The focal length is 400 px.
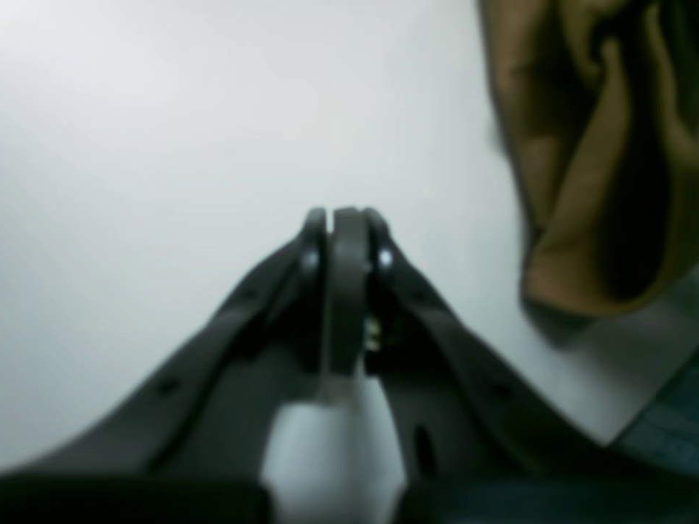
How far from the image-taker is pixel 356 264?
0.094 metres

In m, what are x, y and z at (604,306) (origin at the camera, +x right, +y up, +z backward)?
(0.118, -0.021, -0.186)

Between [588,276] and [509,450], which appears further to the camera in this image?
[588,276]

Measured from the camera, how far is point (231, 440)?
0.071 m

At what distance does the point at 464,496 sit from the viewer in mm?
39

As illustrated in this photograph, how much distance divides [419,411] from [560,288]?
13.0 cm

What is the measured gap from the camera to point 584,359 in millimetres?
205

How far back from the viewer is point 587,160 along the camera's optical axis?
0.182 meters

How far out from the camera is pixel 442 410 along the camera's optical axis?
0.230 ft

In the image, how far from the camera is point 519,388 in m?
0.065

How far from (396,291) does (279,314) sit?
2.6cm

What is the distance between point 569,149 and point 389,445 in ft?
0.499

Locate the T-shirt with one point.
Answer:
[628,181]

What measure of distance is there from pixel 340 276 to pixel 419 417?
0.115 ft

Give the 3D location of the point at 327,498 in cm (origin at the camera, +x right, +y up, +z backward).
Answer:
(-0.8, -8.3, -13.8)

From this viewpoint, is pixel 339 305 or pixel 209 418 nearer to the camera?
pixel 209 418

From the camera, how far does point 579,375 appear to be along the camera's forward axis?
0.203 m

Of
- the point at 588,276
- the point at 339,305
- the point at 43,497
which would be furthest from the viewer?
the point at 588,276
